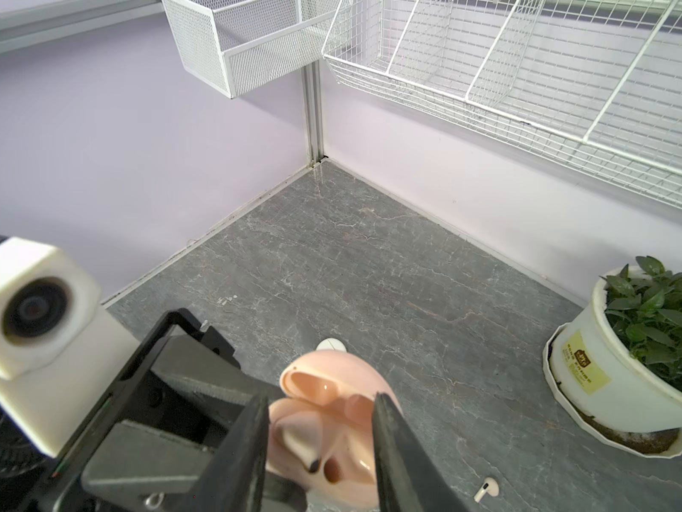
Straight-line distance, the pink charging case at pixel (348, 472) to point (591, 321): 408 mm.
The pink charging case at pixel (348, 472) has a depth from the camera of 100 mm.
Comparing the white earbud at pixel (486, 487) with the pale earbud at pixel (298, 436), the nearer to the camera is the pale earbud.
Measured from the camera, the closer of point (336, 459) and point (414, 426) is point (336, 459).
